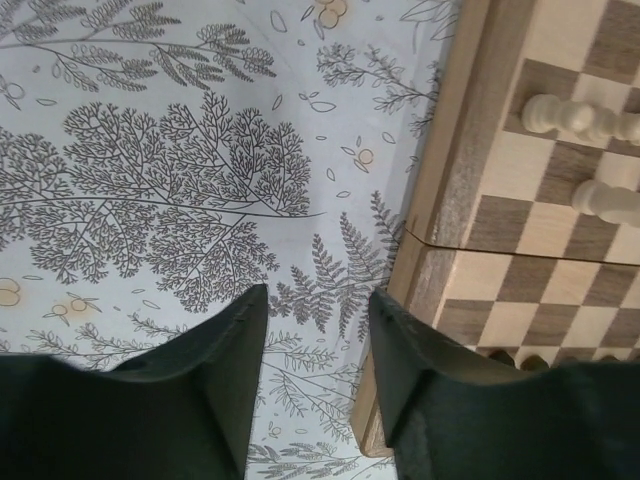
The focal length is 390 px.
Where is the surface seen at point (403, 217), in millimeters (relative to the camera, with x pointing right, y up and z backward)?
(44, 14, -209)

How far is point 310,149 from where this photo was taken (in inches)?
7.26

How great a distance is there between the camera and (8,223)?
168mm

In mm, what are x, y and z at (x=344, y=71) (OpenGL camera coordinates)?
(10, 77, -174)

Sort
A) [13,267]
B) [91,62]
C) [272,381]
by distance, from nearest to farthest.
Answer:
[91,62] < [13,267] < [272,381]

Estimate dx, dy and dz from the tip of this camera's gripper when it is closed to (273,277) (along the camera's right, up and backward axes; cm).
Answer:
(-2.3, 0.1, -5.7)

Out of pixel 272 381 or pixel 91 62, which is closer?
pixel 91 62

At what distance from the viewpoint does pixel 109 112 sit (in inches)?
6.30

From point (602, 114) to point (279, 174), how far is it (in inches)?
5.86

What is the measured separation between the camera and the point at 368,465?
281 mm

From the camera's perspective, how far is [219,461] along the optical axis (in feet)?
0.255

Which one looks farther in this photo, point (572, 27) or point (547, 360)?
point (547, 360)

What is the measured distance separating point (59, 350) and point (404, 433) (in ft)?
0.617

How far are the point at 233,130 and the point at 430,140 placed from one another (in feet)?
0.308

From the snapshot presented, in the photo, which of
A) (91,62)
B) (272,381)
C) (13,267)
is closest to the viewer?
(91,62)

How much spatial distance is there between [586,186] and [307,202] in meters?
0.138

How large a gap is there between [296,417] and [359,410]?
0.040 metres

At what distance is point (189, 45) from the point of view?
157mm

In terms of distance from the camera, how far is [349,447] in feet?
0.882

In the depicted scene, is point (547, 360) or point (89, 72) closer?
point (89, 72)

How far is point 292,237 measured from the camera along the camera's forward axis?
20.0 cm

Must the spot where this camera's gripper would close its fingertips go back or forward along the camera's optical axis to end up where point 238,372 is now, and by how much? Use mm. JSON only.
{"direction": "back", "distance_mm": 56}

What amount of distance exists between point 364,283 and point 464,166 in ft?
0.271

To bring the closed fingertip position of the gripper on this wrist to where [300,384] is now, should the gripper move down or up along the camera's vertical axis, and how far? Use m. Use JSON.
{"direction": "down", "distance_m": 0.067}

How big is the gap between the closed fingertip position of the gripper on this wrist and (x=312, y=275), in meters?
0.062

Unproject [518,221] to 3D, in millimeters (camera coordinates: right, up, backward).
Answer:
(99, 11, -195)

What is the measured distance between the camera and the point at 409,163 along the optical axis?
19.8cm
